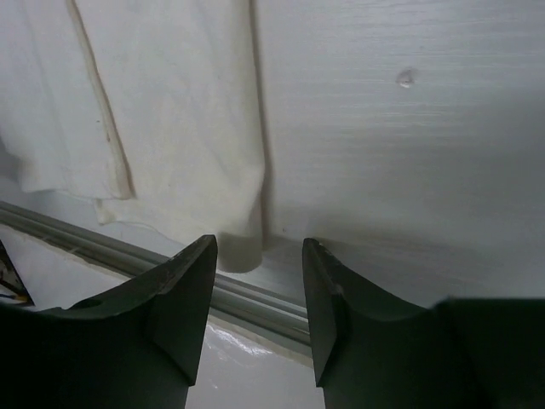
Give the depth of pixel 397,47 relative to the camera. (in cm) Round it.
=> 10 centimeters
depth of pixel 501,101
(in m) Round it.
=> 0.09 meters
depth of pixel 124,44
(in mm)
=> 149 millimeters
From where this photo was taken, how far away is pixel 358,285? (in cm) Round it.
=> 9 centimeters
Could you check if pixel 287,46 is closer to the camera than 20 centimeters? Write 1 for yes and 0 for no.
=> 1
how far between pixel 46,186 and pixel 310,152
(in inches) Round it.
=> 9 inches
